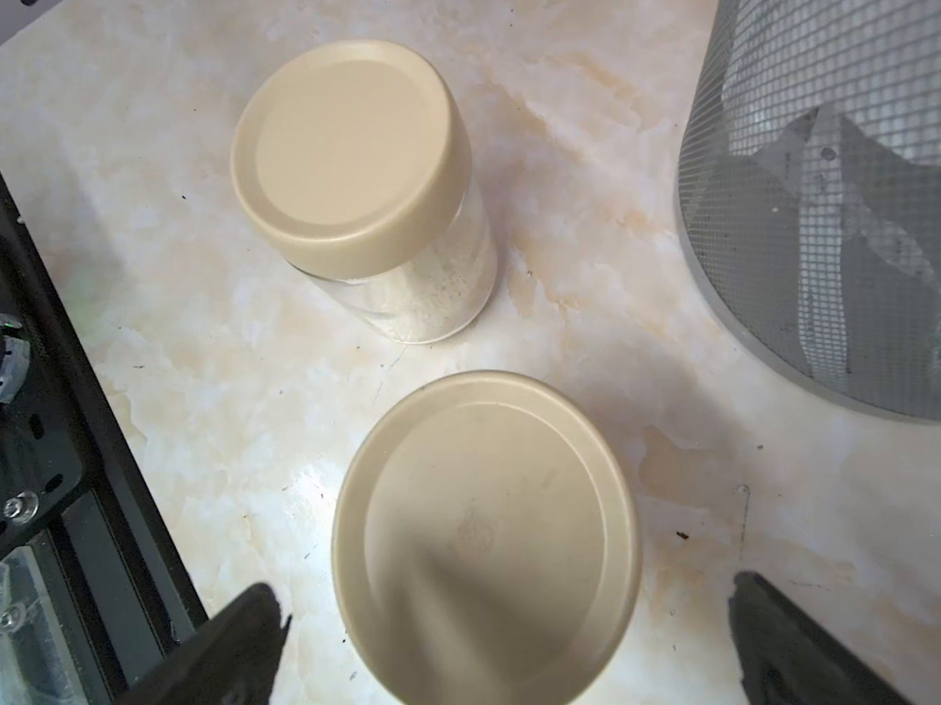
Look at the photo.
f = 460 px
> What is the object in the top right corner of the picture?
A grey mesh container
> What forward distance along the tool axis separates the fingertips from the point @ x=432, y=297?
12.3 cm
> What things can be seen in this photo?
Two containers with beige lids, a grey mesh container, part of a black object, and two dark gripper tips are in view on a marbled surface.
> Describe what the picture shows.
It is a view from above of two beige-lidded containers standing on a pale marbled surface, with a mesh container to the right and a black object along the left edge.
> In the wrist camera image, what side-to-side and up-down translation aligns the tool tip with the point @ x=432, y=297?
3.3 cm to the left / 1.5 cm up
